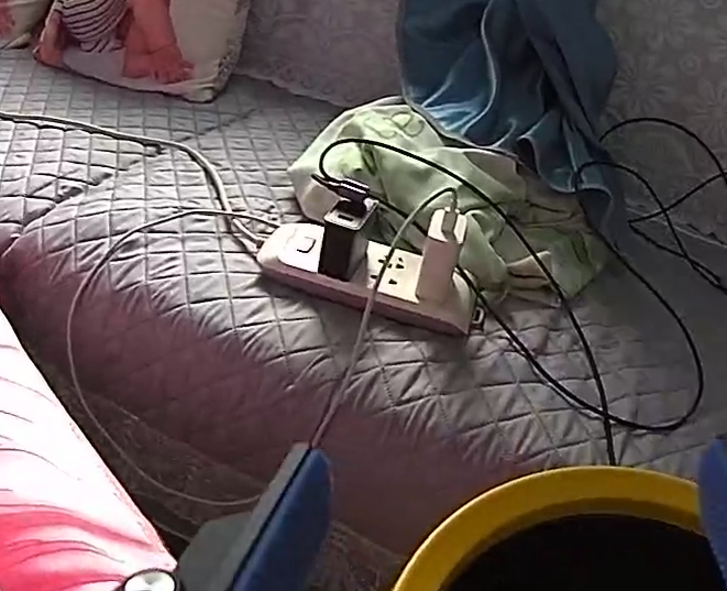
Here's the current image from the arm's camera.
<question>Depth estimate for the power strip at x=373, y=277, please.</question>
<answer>About 60.3 cm.</answer>
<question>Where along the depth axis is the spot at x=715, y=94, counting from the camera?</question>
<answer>About 82.8 cm.</answer>
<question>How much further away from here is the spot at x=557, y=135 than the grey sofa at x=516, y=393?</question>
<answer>About 22.2 cm.</answer>
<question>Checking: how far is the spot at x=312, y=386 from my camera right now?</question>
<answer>About 53.1 cm.</answer>
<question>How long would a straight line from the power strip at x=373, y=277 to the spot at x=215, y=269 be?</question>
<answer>About 14.6 cm.</answer>
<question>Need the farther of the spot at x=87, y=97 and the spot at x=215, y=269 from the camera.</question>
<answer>The spot at x=87, y=97.</answer>
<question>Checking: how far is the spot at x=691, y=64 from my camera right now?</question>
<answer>About 83.1 cm.</answer>
